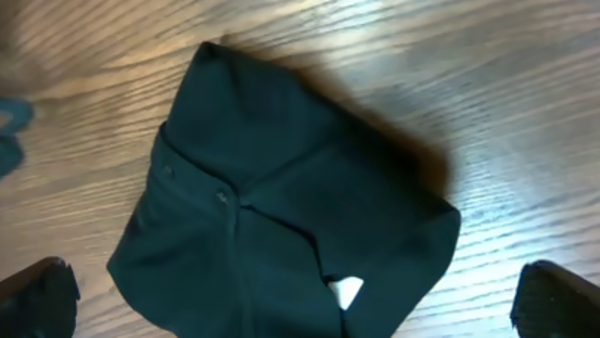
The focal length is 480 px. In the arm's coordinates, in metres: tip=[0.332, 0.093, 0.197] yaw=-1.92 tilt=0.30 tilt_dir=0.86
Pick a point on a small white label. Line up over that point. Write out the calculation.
Small white label: pixel (344, 288)
Spot straight below the gripper: (394, 58)
Gap right in the picture ≈ -0.016 m
Gap up in the picture ≈ -0.131 m
Picture right, in the arm's axes = (cos(yaw), sin(yaw)) = (cos(-1.92), sin(-1.92)) = (-0.342, -0.940)
Picture up, in the arm's axes = (-sin(yaw), cos(yaw)) = (0.940, -0.342)
Move = gap right × picture right + gap up × picture up = -0.016 × (-0.342, -0.940) + (-0.131) × (0.940, -0.342) = (-0.118, 0.060) m
Target = tip + move = (0.332, 0.093) + (-0.118, 0.060) = (0.214, 0.153) m
Distance to move = √((-0.118)² + 0.060²) = 0.132 m
Lined up before the move (within 0.02 m)? 0.132 ≥ 0.02, so no
